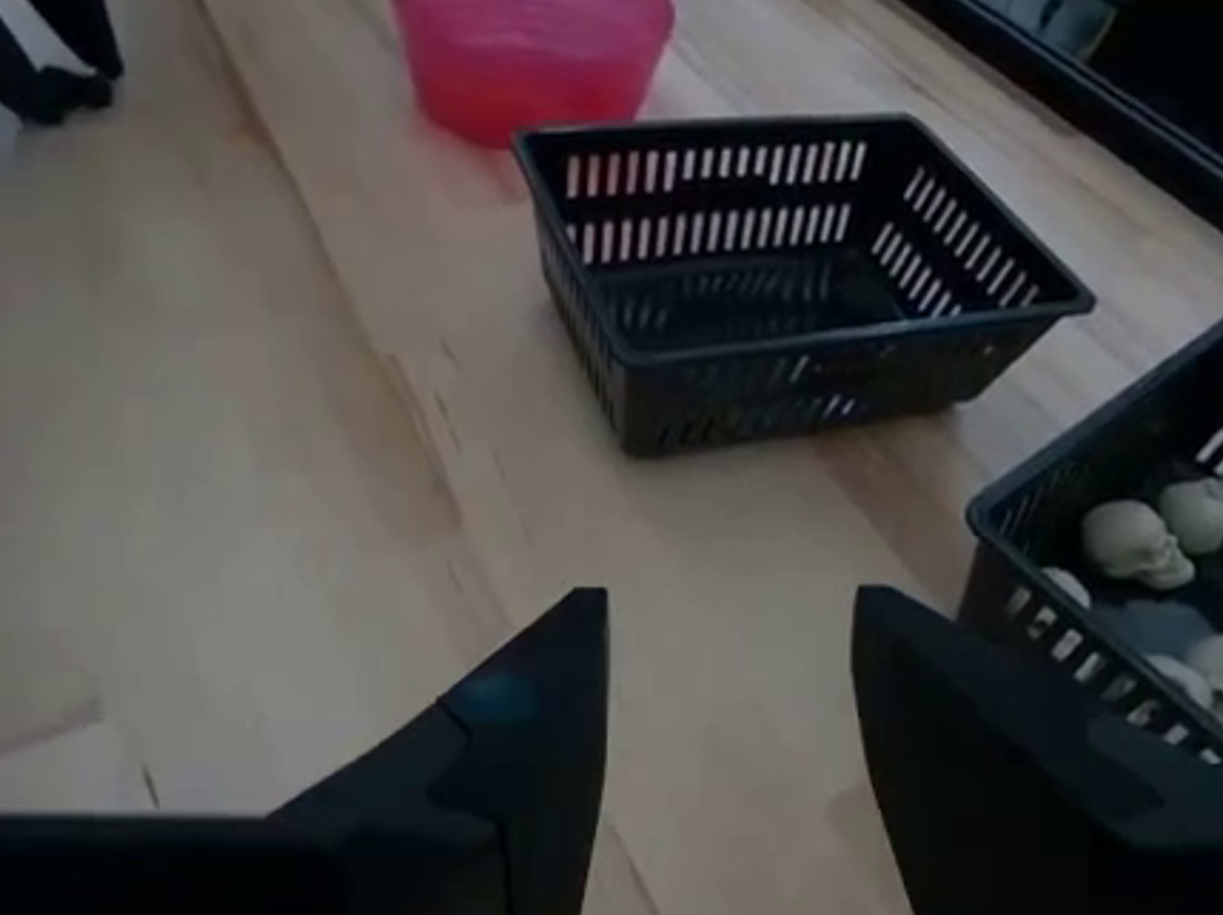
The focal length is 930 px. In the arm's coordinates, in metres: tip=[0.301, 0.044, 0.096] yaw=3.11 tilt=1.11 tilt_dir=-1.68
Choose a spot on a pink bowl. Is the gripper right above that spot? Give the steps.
Pink bowl: at (537, 24)
Spot straight below the gripper: (613, 913)
Error right in the picture ≈ -0.046 m
Error up in the picture ≈ 0.378 m
Picture right, in the arm's axes = (cos(yaw), sin(yaw)) = (cos(3.11), sin(3.11)) = (-1.000, 0.032)
Picture up, in the arm's axes = (-sin(yaw), cos(yaw)) = (-0.032, -1.000)
Move = error right × picture right + error up × picture up = -0.046 × (-1.000, 0.032) + 0.378 × (-0.032, -1.000) = (0.034, -0.379) m
New position = tip + move = (0.301, 0.044) + (0.034, -0.379) = (0.335, -0.335) m
Length of the move = √(0.034² + (-0.379)²) = 0.381 m
Lined up (within 0.02 m)? 0.381 ≥ 0.02, so no
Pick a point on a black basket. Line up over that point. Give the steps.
Black basket: at (805, 286)
Spot straight below the gripper: (613, 913)
Error right in the picture ≈ 0.066 m
Error up in the picture ≈ 0.219 m
Picture right, in the arm's axes = (cos(yaw), sin(yaw)) = (cos(3.11), sin(3.11)) = (-1.000, 0.032)
Picture up, in the arm's axes = (-sin(yaw), cos(yaw)) = (-0.032, -1.000)
Move = error right × picture right + error up × picture up = 0.066 × (-1.000, 0.032) + 0.219 × (-0.032, -1.000) = (-0.073, -0.217) m
New position = tip + move = (0.301, 0.044) + (-0.073, -0.217) = (0.228, -0.173) m
Length of the move = √((-0.073)² + (-0.217)²) = 0.229 m
Lined up to begin with (within 0.02 m)? 0.229 ≥ 0.02, so no
